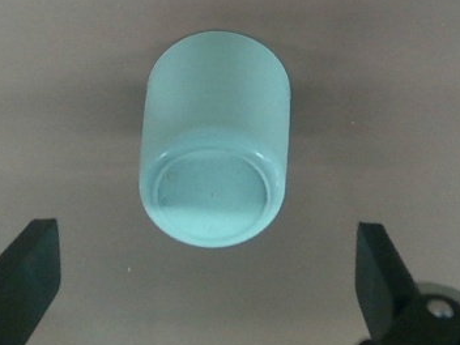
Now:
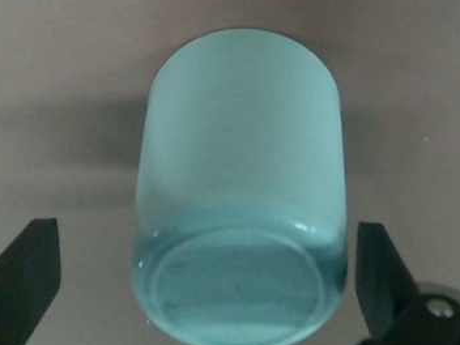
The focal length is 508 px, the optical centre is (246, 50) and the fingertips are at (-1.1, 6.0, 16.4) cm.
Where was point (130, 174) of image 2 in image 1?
[131, 139]
